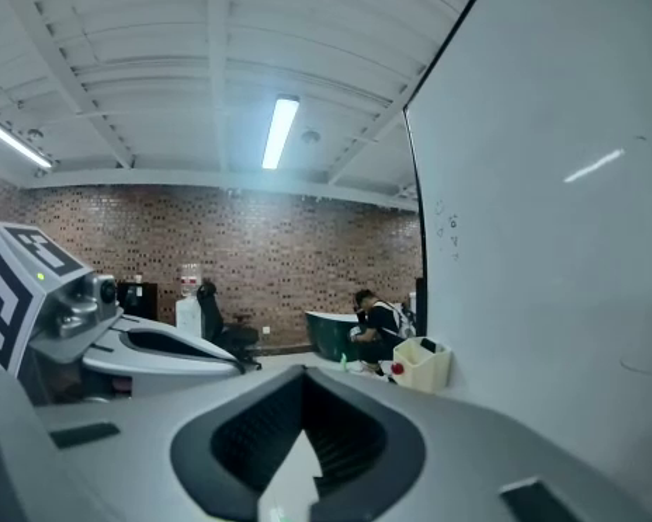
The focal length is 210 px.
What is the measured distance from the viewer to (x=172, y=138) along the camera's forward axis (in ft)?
6.74

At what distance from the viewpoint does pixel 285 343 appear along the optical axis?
9.952ft

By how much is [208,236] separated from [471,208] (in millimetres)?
3050

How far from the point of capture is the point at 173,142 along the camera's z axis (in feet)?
7.00

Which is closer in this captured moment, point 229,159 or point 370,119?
point 370,119

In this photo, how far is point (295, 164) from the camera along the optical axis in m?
3.17

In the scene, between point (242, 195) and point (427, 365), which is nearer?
point (427, 365)

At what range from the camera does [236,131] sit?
2.18 metres

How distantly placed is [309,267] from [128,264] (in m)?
2.67

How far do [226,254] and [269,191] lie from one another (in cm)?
117.9

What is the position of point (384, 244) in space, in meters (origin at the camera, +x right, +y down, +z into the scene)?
(1.085, -0.297, 3.889)

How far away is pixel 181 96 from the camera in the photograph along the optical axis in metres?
1.49

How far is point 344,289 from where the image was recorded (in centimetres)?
349.5

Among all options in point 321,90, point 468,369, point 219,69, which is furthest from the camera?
point 321,90

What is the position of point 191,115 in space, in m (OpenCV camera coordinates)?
(-1.451, -1.614, 1.784)

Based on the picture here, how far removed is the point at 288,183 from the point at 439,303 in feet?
10.40

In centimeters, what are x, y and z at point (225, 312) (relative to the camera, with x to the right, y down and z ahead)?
(-138.6, 72.4, 271.4)

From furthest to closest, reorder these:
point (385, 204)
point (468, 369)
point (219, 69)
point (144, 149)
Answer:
point (385, 204)
point (144, 149)
point (219, 69)
point (468, 369)

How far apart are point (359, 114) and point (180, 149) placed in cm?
237.0

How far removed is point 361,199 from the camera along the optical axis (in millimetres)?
3730

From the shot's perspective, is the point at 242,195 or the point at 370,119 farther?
the point at 242,195

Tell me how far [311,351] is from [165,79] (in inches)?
149.94

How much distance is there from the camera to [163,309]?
237.2 cm
